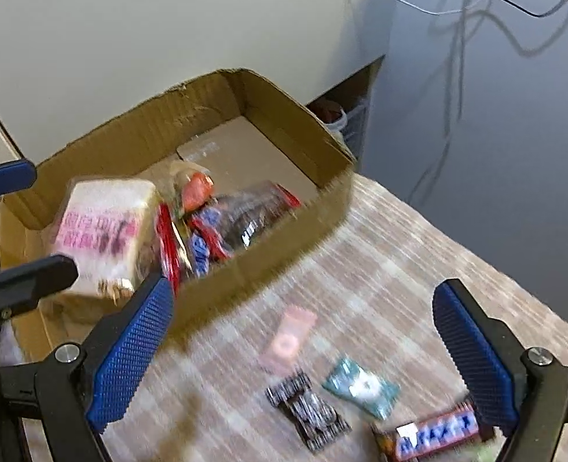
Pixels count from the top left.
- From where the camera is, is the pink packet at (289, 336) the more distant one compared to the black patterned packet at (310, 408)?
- Yep.
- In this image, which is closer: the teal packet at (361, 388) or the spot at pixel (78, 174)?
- The teal packet at (361, 388).
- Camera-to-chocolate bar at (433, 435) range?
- Roughly 17.6 centimetres.
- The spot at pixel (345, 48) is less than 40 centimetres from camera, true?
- Nope.
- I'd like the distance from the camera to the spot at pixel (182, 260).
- Roughly 19.4 centimetres.
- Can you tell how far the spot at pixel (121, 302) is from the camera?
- Roughly 21.6 centimetres.
